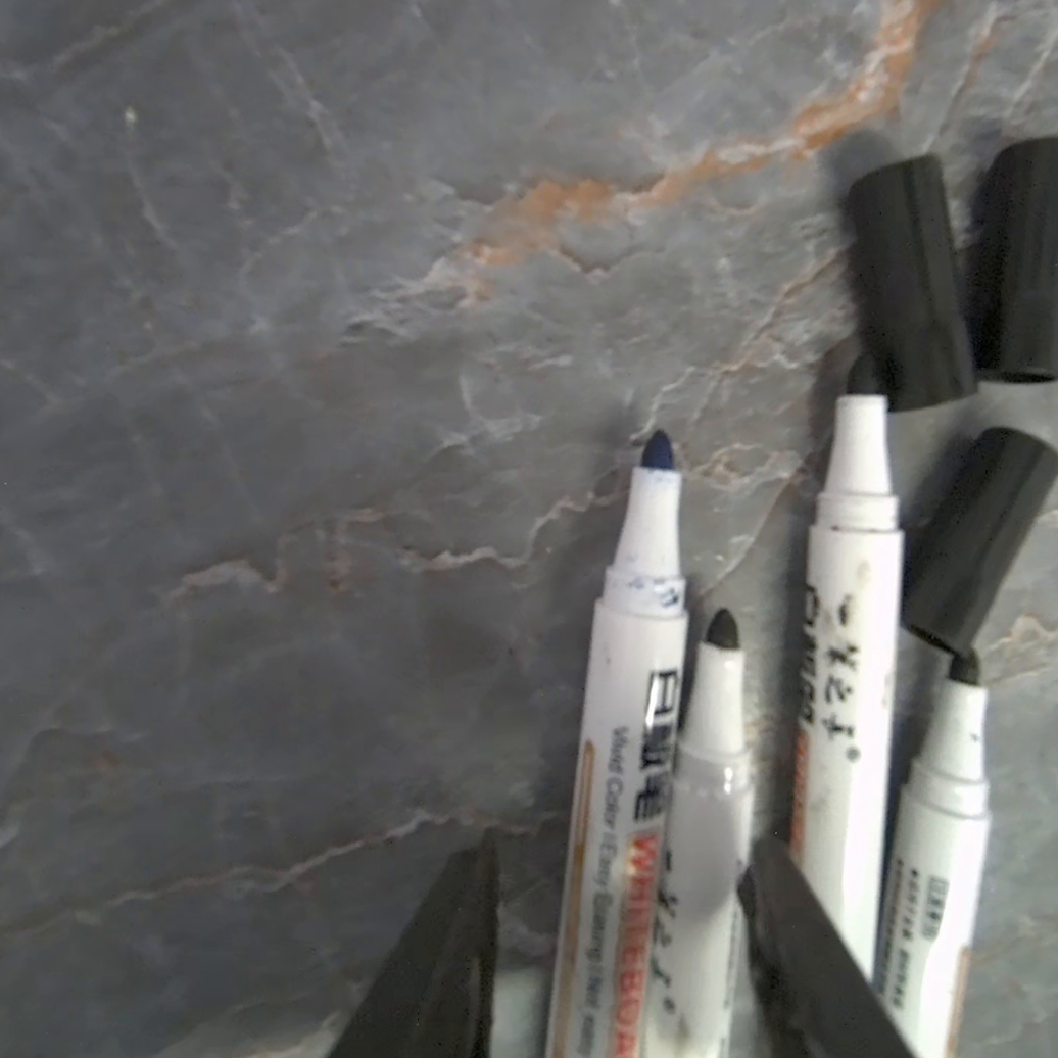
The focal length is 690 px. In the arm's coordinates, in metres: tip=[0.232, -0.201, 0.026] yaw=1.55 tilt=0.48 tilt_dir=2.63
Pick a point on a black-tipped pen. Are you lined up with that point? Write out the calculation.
Black-tipped pen: at (716, 753)
Spot straight below the gripper: (582, 853)
Error right in the picture ≈ 0.019 m
Error up in the picture ≈ 0.015 m
Picture right, in the arm's axes = (cos(yaw), sin(yaw)) = (cos(1.55), sin(1.55)) = (0.021, 1.000)
Picture up, in the arm's axes = (-sin(yaw), cos(yaw)) = (-1.000, 0.021)
Move = error right × picture right + error up × picture up = 0.019 × (0.021, 1.000) + 0.015 × (-1.000, 0.021) = (-0.015, 0.019) m
Goal = tip + move = (0.232, -0.201) + (-0.015, 0.019) = (0.217, -0.182) m
Distance to move = √((-0.015)² + 0.019²) = 0.024 m
Lined up (within 0.02 m)? 0.024 ≥ 0.02, so no
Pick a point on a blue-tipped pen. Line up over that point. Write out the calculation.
Blue-tipped pen: at (621, 742)
Spot straight below the gripper: (582, 853)
Error right in the picture ≈ 0.005 m
Error up in the picture ≈ 0.016 m
Picture right, in the arm's axes = (cos(yaw), sin(yaw)) = (cos(1.55), sin(1.55)) = (0.021, 1.000)
Picture up, in the arm's axes = (-sin(yaw), cos(yaw)) = (-1.000, 0.021)
Move = error right × picture right + error up × picture up = 0.005 × (0.021, 1.000) + 0.016 × (-1.000, 0.021) = (-0.016, 0.005) m
Goal = tip + move = (0.232, -0.201) + (-0.016, 0.005) = (0.216, -0.196) m
Distance to move = √((-0.016)² + 0.005²) = 0.017 m
Lined up before the move (within 0.02 m)? 0.017 < 0.02, so yes
